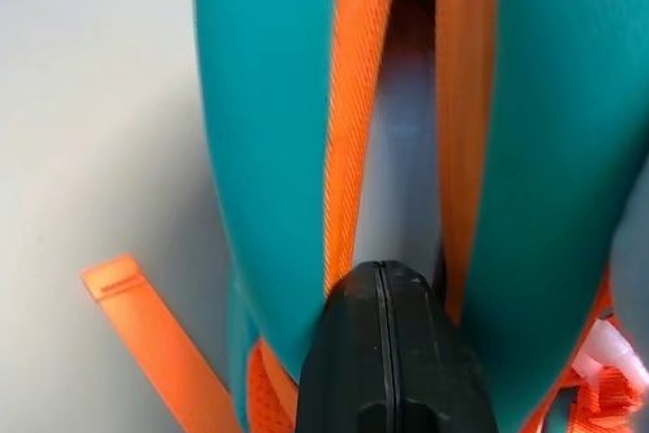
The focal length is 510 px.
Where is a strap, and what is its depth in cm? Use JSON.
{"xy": [181, 376], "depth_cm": 23.2}
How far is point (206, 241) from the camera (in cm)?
28.4
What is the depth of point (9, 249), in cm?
24.8
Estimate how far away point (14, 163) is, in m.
0.278
